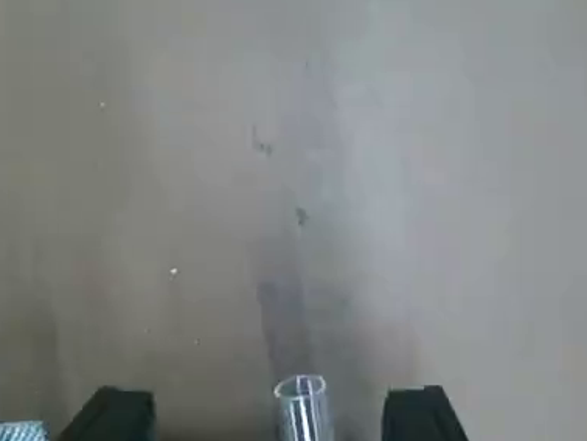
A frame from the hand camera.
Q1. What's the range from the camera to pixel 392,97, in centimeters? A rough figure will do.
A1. 25 cm

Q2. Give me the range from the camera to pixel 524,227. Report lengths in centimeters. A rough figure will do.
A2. 25 cm

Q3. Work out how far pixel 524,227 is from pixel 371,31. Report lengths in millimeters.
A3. 105 mm

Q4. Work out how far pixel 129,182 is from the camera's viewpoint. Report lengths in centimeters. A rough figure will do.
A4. 26 cm

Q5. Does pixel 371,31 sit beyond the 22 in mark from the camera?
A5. No

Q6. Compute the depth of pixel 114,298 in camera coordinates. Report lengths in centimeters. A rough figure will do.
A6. 25 cm

